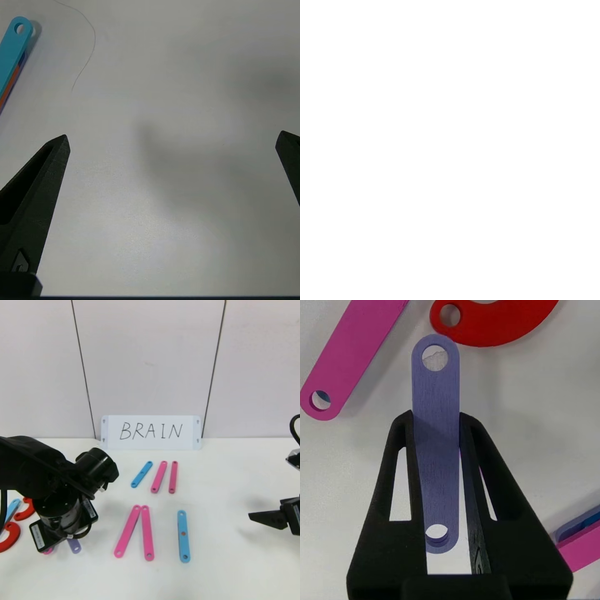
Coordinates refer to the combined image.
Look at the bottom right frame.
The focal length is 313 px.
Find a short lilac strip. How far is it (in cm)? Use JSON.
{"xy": [435, 388], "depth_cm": 11.6}
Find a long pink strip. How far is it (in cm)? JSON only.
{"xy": [362, 334], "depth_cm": 13.2}
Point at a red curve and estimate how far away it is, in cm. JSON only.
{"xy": [508, 310], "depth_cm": 13.3}
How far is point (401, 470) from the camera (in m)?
0.17
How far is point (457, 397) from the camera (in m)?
0.12
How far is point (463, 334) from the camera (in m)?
0.14
